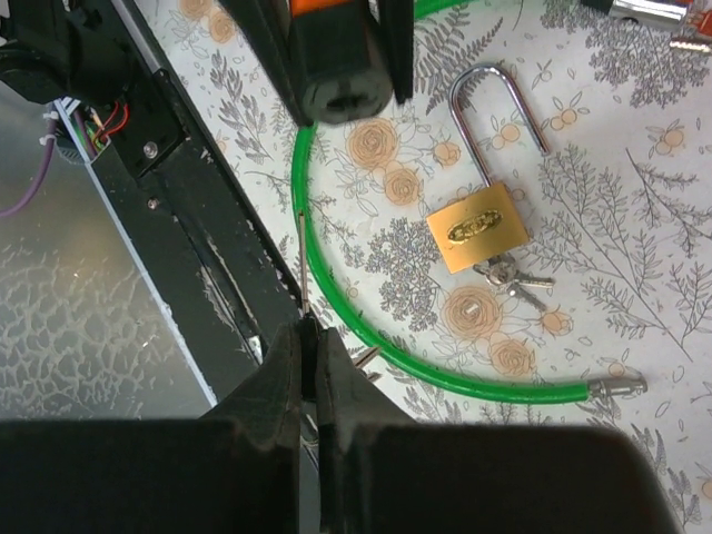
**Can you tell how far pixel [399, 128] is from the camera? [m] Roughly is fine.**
approx. 0.36 meters

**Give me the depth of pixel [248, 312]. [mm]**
approx. 417 millimeters

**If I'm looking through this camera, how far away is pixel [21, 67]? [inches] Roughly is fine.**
approx. 13 inches

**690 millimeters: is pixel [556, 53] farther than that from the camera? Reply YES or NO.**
NO

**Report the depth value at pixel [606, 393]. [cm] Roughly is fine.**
approx. 32 centimeters

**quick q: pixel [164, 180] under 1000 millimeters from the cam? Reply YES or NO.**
YES

